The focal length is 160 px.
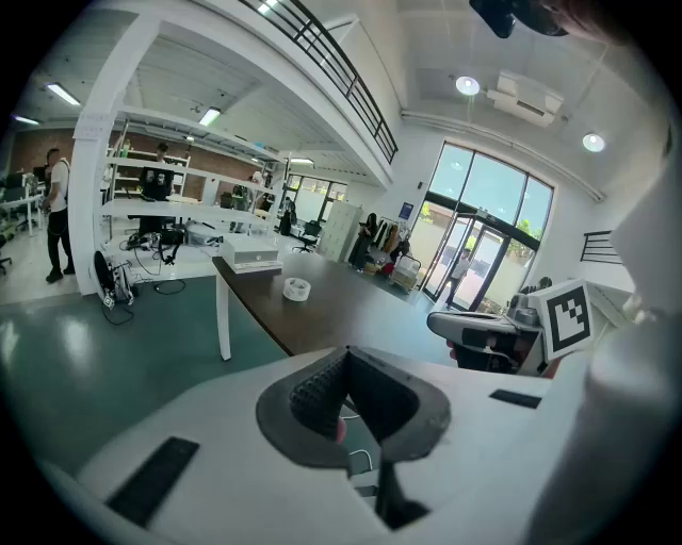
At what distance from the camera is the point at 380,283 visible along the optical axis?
390.2cm

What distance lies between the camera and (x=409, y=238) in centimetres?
446.2

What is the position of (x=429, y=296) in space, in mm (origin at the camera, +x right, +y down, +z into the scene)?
(2494, 772, 4265)

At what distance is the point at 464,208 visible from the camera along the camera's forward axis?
12.374 feet

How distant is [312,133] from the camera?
2.803 m

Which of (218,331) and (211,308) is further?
(211,308)

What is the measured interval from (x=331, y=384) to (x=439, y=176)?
5.543 meters

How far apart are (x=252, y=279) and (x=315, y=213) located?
5.486 meters

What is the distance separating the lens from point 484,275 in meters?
3.721

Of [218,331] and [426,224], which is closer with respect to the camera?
[218,331]

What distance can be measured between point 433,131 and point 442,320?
6083 mm

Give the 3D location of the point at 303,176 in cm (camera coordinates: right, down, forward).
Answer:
(-156.6, -367.7, 568.9)

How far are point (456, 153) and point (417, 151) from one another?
1226 millimetres

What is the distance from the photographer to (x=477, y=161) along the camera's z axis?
3.324m

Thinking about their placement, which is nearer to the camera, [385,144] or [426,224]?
[385,144]

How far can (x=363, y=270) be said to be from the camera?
13.841 ft

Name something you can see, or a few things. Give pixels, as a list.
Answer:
- person (57,213)

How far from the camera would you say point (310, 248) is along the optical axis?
4.907 meters
